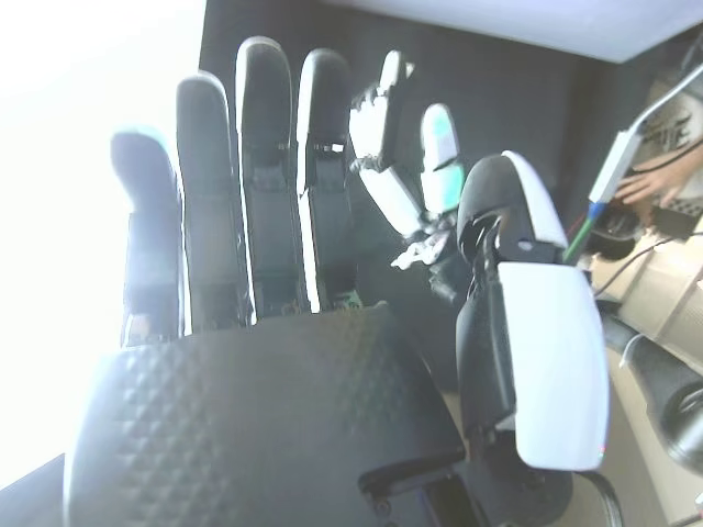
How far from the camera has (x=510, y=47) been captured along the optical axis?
2.639ft

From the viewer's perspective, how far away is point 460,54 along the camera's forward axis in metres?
0.799

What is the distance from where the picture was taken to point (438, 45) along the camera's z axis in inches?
31.08

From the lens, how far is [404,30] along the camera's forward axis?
0.773m

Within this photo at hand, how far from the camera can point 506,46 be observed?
80.3 cm

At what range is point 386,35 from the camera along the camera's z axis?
30.35 inches
